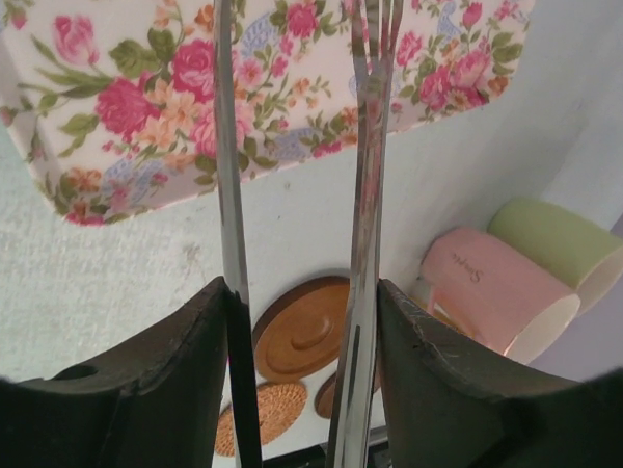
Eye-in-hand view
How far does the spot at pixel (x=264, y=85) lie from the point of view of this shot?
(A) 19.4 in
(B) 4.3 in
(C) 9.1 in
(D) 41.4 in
C

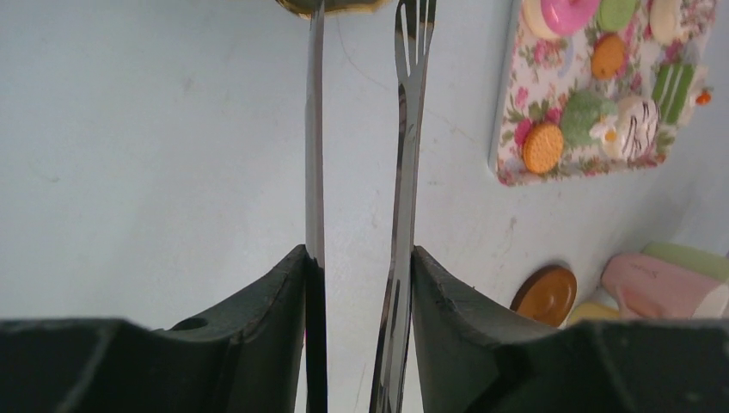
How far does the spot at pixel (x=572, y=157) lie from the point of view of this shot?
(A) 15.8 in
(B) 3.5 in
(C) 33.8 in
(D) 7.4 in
A

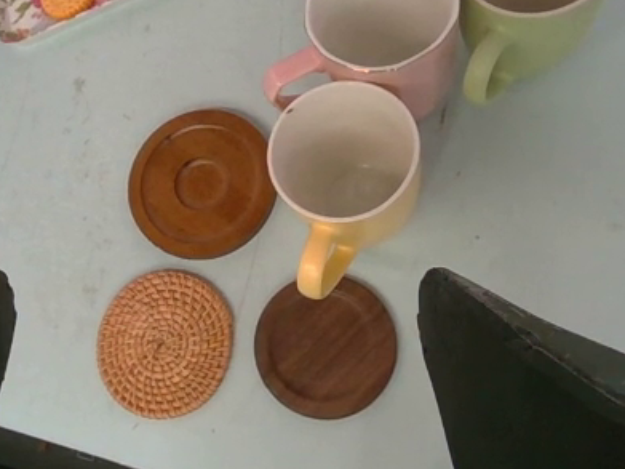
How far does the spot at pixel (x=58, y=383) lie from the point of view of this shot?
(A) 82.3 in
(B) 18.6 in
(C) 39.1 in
B

